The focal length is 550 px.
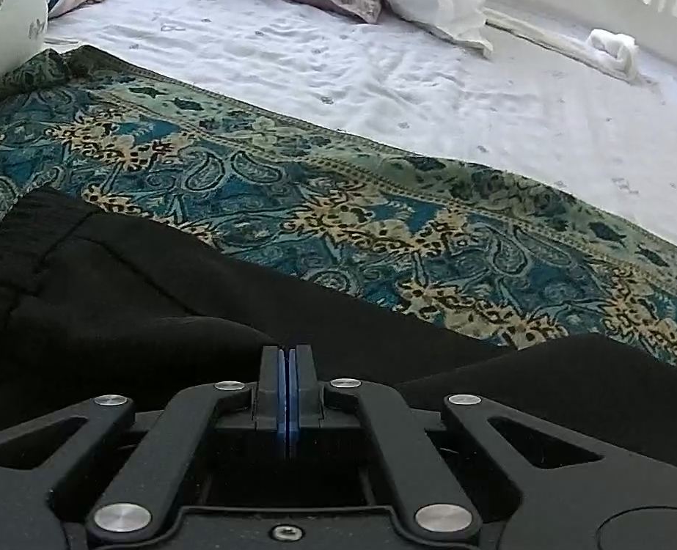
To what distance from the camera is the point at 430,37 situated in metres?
0.835

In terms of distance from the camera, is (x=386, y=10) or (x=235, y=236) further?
(x=386, y=10)

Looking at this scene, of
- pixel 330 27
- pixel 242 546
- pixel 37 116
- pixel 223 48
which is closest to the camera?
pixel 242 546

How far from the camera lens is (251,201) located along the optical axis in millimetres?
380

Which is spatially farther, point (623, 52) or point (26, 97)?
point (623, 52)

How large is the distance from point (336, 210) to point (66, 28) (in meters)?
0.507

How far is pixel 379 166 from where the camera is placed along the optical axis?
432mm

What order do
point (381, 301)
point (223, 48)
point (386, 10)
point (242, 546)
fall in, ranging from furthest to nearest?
point (386, 10) → point (223, 48) → point (381, 301) → point (242, 546)

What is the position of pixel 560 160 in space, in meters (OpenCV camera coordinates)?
(0.245, -0.119, 0.557)

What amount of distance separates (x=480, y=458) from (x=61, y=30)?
29.15 inches

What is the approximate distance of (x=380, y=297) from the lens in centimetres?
33.1

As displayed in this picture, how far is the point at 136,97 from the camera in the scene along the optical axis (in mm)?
472

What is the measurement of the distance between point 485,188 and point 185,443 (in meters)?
0.406

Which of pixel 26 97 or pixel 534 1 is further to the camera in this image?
pixel 534 1

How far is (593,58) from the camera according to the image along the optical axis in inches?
38.71

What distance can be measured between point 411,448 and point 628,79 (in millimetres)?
1145

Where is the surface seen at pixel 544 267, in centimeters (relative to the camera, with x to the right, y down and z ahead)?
(15.5, -0.4, 39.1)

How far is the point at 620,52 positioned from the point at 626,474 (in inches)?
45.62

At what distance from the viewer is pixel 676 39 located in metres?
1.239

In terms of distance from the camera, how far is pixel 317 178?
1.364 feet

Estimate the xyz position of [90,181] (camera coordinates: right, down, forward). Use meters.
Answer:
(-0.175, -0.064, 0.356)

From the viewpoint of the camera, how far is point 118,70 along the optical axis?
51.3cm

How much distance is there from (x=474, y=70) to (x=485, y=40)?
0.132 meters
